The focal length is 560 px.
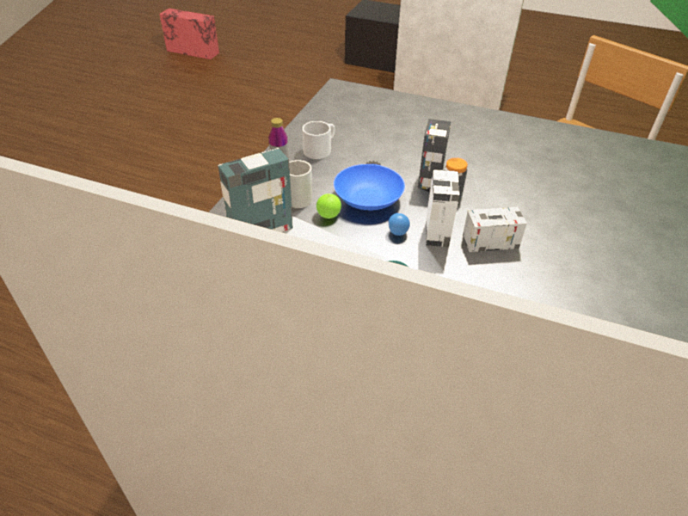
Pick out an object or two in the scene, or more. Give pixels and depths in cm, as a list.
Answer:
- ball (399, 224): 141.1 cm
- box (494, 229): 136.3 cm
- mug (300, 183): 147.3 cm

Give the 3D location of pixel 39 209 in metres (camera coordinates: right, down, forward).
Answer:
(-0.415, -0.066, 0.767)

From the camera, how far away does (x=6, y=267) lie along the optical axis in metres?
0.911

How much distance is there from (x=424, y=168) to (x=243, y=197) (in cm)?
52.5

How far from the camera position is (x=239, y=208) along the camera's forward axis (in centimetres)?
133.3

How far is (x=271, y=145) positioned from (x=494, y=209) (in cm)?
63.4

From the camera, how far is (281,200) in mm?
1385

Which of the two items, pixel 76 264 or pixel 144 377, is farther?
pixel 144 377

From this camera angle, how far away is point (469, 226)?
1.395m

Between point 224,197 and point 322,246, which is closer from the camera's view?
point 322,246

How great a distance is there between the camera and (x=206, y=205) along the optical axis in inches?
114.07

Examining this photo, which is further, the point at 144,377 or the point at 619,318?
the point at 619,318

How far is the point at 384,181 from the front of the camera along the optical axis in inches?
62.74

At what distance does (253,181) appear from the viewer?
1304 mm

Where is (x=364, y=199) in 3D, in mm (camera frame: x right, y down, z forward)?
(56, -160, 1552)

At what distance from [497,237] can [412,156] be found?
45.6cm

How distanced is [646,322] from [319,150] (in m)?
0.980

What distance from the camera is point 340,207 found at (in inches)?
58.09
